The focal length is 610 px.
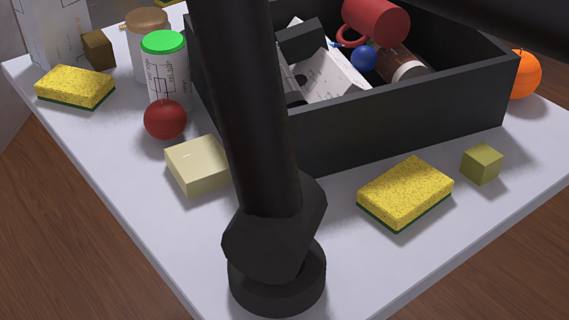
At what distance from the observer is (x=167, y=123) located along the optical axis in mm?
867

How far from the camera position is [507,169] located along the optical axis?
2.802 ft

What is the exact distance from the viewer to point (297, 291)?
65.9 centimetres

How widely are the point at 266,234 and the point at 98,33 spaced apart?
0.614m

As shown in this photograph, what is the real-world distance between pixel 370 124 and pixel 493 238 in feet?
0.707

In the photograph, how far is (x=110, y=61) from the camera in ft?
3.417

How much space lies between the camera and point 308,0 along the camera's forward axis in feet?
3.281

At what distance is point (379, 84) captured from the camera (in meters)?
1.006

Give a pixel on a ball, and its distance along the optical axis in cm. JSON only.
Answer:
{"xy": [364, 58], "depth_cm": 92.4}

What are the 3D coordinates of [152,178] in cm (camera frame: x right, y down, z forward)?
(-18.1, 2.5, 84.5)

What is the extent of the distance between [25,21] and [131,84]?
0.194 m

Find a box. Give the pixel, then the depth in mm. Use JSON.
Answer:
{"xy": [301, 40], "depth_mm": 893}

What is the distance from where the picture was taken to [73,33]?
1036 mm

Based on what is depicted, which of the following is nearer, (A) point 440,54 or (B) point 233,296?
(B) point 233,296

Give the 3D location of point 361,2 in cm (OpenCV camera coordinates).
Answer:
(12.3, -25.2, 98.0)

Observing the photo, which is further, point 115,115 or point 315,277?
point 115,115

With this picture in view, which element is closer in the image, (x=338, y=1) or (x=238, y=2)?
(x=238, y=2)

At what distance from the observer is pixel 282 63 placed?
813 millimetres

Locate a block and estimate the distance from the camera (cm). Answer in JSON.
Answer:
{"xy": [98, 50], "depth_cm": 101.9}

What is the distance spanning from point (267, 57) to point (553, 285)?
1336 mm
